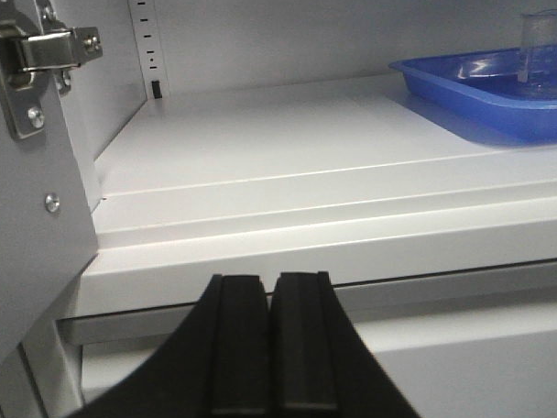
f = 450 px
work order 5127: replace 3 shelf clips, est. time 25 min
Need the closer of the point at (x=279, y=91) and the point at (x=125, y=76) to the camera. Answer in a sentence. Comparing the point at (x=279, y=91) with the point at (x=125, y=76), the nearer to the camera is the point at (x=125, y=76).
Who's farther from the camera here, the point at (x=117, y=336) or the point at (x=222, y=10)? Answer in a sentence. Of the point at (x=117, y=336) and the point at (x=222, y=10), the camera is farther from the point at (x=222, y=10).
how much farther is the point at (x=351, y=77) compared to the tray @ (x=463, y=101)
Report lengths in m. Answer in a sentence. With the tray @ (x=463, y=101) set to zero depth, the point at (x=351, y=77) sits at 0.281 m.
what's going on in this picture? a dark two-fingered gripper is in front of an open white cabinet with a mostly bare shelf, where a blue tray holding a clear glass or plastic container sits off to the right.
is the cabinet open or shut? the cabinet is open.
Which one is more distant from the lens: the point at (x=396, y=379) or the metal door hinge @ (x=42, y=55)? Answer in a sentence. Of the point at (x=396, y=379) and the metal door hinge @ (x=42, y=55), the one with the larger depth is the point at (x=396, y=379).
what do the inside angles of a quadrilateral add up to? they add up to 360 degrees.
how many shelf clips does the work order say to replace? it says to replace 3 shelf clips.
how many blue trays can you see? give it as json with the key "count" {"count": 1}
